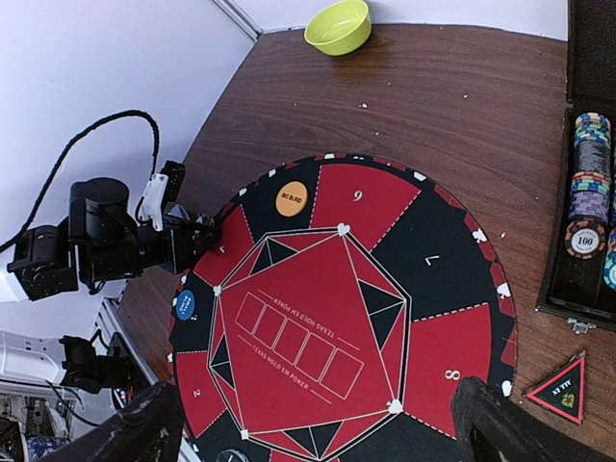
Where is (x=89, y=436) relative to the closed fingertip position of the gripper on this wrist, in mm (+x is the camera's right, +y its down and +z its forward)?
(-56, -4, -37)

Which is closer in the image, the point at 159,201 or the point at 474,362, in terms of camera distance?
the point at 474,362

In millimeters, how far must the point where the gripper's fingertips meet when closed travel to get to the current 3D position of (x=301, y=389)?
275

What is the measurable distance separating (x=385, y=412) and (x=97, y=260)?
13.95 inches

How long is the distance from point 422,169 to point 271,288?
22.9cm

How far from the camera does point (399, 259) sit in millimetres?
329

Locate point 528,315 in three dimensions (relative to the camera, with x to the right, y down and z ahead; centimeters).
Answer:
(19.7, 7.9, 24.6)

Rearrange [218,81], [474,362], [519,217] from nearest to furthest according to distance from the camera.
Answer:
1. [474,362]
2. [519,217]
3. [218,81]

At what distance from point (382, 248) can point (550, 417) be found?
0.243m

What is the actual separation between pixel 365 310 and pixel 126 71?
0.611 m

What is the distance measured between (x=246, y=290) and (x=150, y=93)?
1.521 ft

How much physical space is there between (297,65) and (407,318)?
0.453 metres

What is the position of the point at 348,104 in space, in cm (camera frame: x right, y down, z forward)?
(5.1, -17.4, 43.7)

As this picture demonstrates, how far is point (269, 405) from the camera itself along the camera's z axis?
35.0 centimetres

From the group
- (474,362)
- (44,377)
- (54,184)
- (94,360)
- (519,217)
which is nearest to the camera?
(474,362)

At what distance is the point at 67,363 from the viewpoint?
388 millimetres

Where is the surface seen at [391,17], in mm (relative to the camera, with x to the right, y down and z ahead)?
(129, -343, 449)

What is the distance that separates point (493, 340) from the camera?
0.834 feet

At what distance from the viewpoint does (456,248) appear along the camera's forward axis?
0.987 feet

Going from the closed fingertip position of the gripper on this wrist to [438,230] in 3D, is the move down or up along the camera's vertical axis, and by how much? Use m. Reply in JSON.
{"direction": "up", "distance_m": 0.052}

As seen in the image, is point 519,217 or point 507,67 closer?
point 519,217

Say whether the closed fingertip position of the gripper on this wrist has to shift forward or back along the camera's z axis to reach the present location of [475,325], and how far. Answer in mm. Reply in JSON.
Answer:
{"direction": "forward", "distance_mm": 175}

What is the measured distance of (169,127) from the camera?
640 mm

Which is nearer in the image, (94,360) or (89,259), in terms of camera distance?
(89,259)

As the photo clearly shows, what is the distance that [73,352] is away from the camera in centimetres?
41.1

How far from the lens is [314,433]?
1.019ft

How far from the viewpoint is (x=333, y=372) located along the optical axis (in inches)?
12.78
